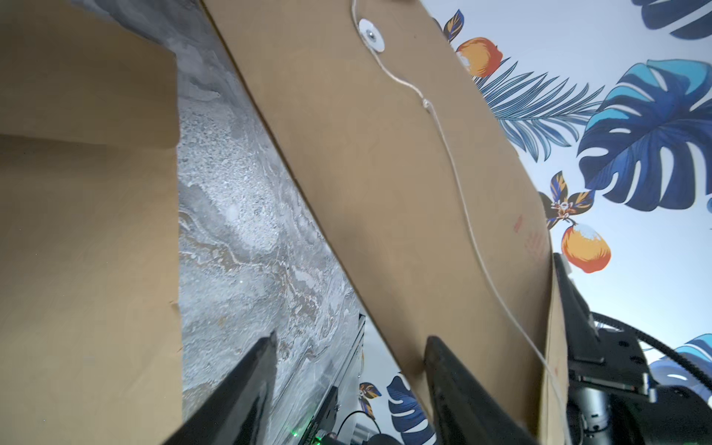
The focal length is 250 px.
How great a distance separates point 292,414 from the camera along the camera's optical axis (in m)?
0.31

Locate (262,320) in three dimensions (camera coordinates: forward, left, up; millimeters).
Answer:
(230, 81, -94)

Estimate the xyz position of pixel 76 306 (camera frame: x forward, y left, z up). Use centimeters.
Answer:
(10.2, 11.3, -3.7)

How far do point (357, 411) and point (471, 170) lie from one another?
2.408 feet

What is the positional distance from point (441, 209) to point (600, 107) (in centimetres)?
55.4

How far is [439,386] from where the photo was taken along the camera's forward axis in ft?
0.26

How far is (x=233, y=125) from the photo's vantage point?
0.17 m

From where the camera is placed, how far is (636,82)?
44.5 centimetres

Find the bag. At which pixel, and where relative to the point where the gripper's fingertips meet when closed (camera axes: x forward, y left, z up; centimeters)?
[385, 173], offset (2.7, -1.7, 6.8)

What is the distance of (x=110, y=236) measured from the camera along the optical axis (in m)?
0.11

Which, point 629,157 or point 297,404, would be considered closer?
point 297,404

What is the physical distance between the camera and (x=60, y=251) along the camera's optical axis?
9.6 centimetres

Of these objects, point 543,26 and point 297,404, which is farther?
point 543,26

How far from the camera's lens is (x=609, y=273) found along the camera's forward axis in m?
0.47

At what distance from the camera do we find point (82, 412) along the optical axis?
109 millimetres

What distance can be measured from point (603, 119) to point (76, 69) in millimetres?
693

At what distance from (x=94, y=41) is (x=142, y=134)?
35 mm

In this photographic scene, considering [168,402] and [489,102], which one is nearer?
[168,402]
